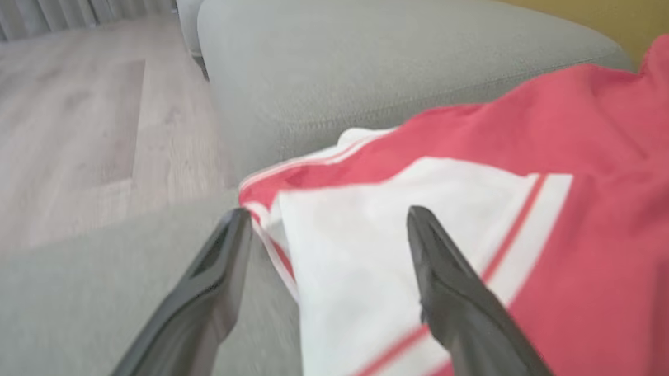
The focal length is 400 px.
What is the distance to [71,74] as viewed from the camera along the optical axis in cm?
185.0

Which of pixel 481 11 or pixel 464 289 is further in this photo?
pixel 481 11

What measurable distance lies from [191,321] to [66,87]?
202.6 centimetres

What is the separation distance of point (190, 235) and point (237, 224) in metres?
0.148

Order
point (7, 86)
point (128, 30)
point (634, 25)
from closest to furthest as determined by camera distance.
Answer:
point (634, 25) < point (7, 86) < point (128, 30)

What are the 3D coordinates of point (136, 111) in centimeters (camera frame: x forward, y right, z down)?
(139.1, -69.6, -26.9)

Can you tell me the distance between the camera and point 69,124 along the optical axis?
134.5 cm

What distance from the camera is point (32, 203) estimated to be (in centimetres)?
96.1

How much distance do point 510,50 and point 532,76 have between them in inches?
1.81

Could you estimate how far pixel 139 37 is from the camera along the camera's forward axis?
236.5cm

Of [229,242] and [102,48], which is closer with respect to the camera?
[229,242]

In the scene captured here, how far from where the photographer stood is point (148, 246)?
0.225m

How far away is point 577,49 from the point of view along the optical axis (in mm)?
528

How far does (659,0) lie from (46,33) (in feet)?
11.536

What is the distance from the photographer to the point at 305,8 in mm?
754

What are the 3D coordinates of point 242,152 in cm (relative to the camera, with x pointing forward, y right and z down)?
(52.4, -12.0, -4.7)

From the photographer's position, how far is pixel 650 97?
0.301 meters

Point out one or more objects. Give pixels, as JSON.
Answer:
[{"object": "white sleeve", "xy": [360, 260]}]
